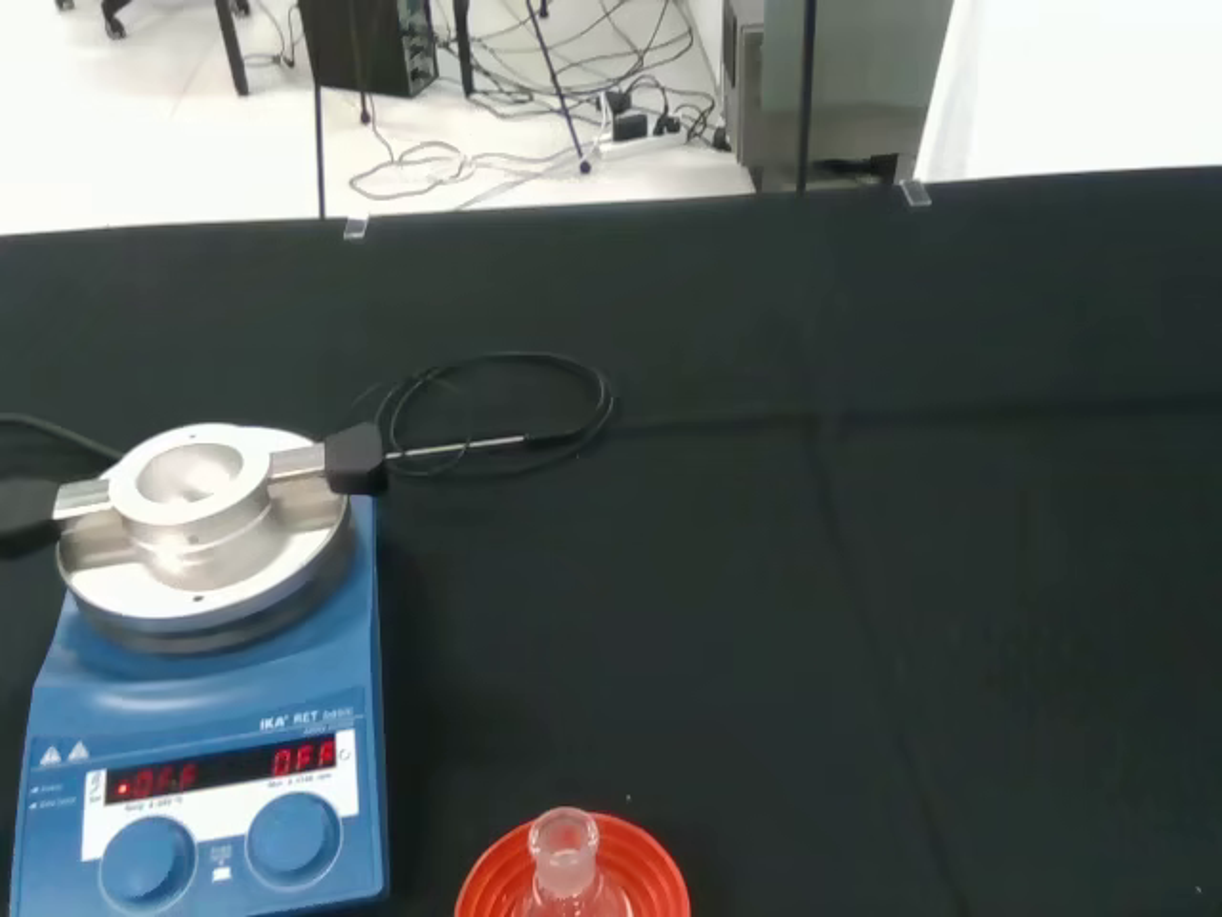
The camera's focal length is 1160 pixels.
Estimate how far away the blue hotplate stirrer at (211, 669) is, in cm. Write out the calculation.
Physical span ≈ 15.9 cm
Opposite edges: (40, 671), (378, 668)
Apparent span = √((378 − 40)² + (671 − 668)²) = 338 px
Depth = focal length × physical span / apparent span = 1160 × 15.9 / 338 = 54.6 cm
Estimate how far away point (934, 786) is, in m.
0.567
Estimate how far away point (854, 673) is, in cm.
62.3
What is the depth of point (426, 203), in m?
2.513
